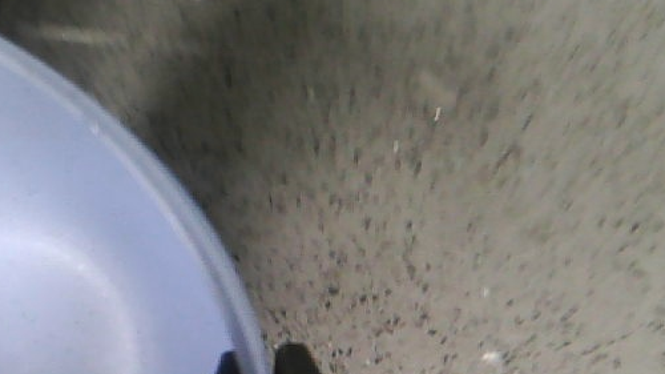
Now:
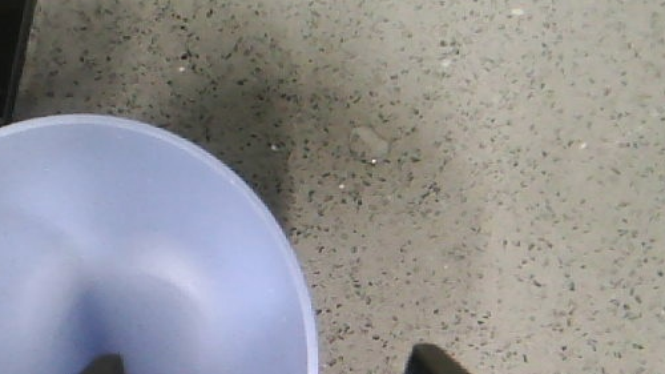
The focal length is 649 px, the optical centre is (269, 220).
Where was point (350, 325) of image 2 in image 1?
[401, 316]
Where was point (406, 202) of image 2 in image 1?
[477, 170]
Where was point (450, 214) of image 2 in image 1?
[533, 185]
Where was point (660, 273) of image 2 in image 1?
out of view
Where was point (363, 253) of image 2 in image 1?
[420, 230]
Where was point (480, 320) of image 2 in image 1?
[562, 315]
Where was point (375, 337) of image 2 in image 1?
[432, 331]
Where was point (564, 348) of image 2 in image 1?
[663, 352]
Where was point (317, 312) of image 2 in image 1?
[362, 298]
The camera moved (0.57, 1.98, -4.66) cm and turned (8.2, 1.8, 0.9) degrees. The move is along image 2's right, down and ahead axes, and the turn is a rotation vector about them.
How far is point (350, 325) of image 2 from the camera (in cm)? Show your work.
In image 1: (401, 316)
Lens distortion: small
With the camera's turn undone = (401, 316) rotated by (-8.2, -1.8, -0.9) degrees = (386, 411)
Disparity in y = 411 − 325 = 86 px
Pixels from centre = 411 − 220 = 191 px
Depth = (focal length × move down − pixels from centre × move ahead) / disparity = (649 × 1.98 − 191 × (-4.66)) / 86 = (1285.02 − (-890.06)) / 86 = 2175.08 / 86 = 25.3 cm
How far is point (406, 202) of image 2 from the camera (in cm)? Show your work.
In image 1: (477, 170)
Lens distortion: small
With the camera's turn undone = (477, 170) rotated by (-8.2, -1.8, -0.9) degrees = (454, 260)
Disparity in y = 260 − 202 = 58 px
Pixels from centre = 260 − 220 = 40 px
Depth = (focal length × move down − pixels from centre × move ahead) / disparity = (649 × 1.98 − 40 × (-4.66)) / 58 = (1285.02 − (-186.4)) / 58 = 1471.42 / 58 = 25.4 cm
